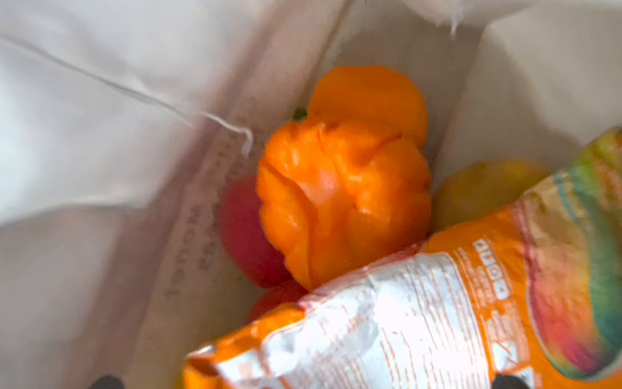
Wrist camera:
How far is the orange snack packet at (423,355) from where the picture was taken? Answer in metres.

0.153 m

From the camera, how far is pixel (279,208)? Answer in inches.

7.6 in

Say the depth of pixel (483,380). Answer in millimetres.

152 mm

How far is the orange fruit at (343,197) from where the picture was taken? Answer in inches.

7.4 in

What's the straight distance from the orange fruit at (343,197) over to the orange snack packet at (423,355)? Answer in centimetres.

5.9 cm

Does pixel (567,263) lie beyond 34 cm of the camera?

no

